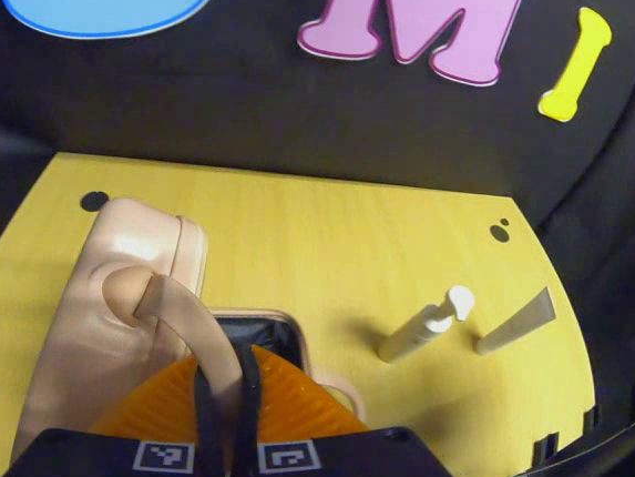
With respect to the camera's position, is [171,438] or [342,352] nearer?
[171,438]

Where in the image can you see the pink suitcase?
(96,304)

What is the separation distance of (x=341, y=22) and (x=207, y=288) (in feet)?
1.55

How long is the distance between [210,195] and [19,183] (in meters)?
0.45

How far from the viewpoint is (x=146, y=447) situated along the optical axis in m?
0.07

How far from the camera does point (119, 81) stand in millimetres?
425

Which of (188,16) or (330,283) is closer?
(188,16)

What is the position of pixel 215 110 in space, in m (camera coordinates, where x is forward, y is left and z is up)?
(0.511, 0.155, 0.226)

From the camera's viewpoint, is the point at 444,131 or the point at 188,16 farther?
the point at 444,131

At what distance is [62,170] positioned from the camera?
0.57 m

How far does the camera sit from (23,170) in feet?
1.83

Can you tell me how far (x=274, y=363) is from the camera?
0.13 m

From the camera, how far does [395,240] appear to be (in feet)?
2.22

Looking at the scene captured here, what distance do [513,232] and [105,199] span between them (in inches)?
35.67

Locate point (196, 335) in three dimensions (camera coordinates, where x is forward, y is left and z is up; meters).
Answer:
(0.122, 0.042, -0.041)

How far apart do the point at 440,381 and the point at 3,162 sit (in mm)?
936

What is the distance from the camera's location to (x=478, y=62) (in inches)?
18.65

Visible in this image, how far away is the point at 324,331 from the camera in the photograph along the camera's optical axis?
0.52 metres
